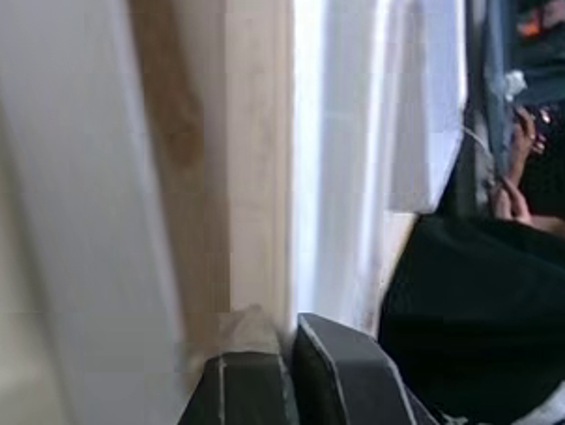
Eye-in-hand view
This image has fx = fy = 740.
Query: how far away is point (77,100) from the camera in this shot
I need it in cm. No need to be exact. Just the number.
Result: 10
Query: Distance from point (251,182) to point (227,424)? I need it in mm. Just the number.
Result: 30
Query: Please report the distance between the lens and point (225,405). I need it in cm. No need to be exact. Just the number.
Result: 7
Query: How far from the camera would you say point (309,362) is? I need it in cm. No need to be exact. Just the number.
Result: 8
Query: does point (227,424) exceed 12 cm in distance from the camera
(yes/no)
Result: No
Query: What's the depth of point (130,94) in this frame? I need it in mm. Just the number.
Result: 99
